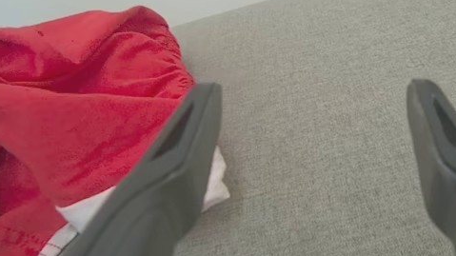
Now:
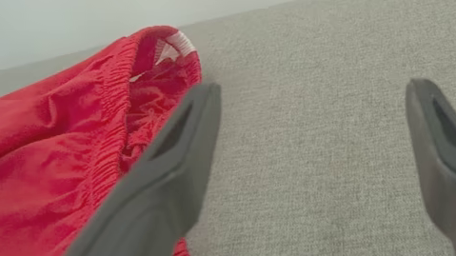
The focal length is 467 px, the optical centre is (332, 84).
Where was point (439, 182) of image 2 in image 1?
on the gripper
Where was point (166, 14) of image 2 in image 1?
hidden
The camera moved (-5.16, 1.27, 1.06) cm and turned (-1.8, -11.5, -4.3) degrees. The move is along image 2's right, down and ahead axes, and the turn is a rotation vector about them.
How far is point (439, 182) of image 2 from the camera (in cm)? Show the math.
Same point in image 1: it moves with the camera, so can't triangulate
Estimated depth ≈ 8.6 cm
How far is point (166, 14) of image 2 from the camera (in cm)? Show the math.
Same point in image 1: hidden, so can't triangulate
Estimated depth ≈ 64.6 cm
